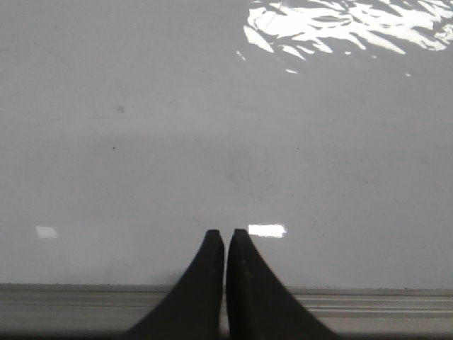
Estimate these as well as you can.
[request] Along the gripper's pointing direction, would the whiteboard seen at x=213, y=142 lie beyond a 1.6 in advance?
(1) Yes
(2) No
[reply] (1)
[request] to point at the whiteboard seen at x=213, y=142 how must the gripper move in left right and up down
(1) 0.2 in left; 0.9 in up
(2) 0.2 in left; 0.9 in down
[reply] (1)
